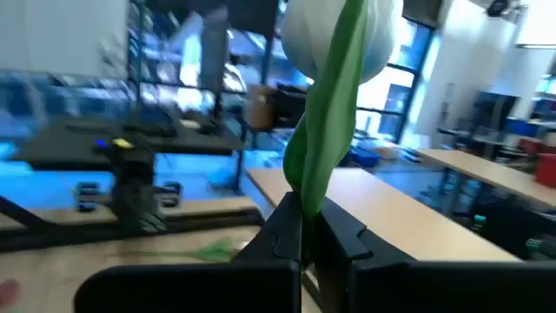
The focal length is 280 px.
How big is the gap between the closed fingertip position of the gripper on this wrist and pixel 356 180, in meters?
1.45

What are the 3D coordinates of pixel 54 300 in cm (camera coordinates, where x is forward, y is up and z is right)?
(52.1, -26.8, -42.8)

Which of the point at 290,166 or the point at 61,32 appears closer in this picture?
the point at 290,166

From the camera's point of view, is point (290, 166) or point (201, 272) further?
point (290, 166)

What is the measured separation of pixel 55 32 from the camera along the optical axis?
7.943 feet

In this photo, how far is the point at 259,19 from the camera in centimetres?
365.6

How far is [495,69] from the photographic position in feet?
17.04

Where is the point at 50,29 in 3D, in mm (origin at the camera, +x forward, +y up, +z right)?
(2397, 1090, -1998)

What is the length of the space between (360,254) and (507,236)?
3.19m

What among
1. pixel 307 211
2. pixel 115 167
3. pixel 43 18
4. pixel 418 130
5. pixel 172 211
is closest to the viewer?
pixel 307 211

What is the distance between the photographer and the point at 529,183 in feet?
6.87

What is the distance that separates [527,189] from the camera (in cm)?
191.6

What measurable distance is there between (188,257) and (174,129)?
1.950 feet

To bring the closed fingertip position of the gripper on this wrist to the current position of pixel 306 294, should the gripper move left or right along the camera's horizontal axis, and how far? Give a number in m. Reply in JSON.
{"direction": "right", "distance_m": 0.043}

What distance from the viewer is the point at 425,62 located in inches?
196.86

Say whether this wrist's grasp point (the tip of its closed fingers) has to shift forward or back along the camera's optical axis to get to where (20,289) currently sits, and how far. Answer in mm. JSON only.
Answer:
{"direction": "forward", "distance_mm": 420}

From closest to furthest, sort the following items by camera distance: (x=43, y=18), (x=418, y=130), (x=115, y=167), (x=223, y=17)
(x=115, y=167), (x=223, y=17), (x=43, y=18), (x=418, y=130)

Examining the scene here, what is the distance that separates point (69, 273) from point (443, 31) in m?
5.83

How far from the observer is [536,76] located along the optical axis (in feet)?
15.30

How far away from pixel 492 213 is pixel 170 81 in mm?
3583

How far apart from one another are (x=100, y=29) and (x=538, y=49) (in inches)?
248.40

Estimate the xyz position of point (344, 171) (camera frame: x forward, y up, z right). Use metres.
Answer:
(1.618, -0.085, 0.352)

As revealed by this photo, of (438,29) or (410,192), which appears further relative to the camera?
(438,29)

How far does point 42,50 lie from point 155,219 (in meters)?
2.63

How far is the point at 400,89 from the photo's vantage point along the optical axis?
16.911 feet

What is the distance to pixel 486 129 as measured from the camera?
3187 millimetres

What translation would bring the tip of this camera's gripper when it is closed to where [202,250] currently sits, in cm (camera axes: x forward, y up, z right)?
(61.5, -22.4, -21.7)
